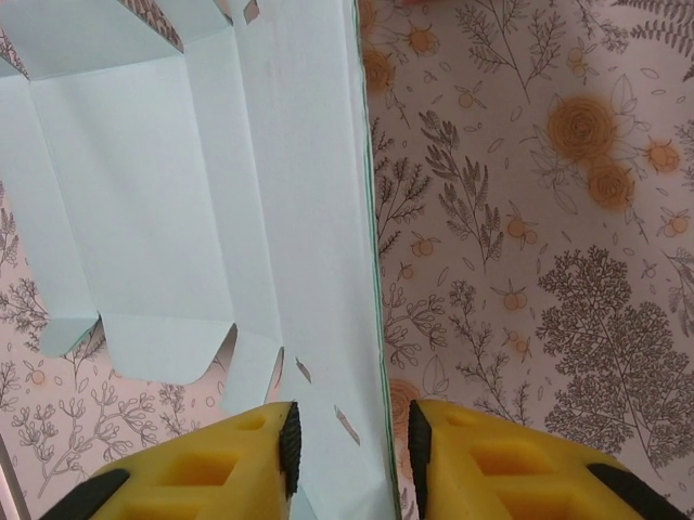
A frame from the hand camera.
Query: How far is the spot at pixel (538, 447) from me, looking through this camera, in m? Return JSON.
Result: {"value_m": 0.067}
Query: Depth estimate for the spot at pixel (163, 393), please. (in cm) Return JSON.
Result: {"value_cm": 27.9}
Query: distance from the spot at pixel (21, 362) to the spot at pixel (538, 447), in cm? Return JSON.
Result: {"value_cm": 32.9}
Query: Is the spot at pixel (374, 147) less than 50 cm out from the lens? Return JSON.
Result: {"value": true}
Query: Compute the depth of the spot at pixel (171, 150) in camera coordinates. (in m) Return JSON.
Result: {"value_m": 0.228}
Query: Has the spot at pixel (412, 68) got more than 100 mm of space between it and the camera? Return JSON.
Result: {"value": true}
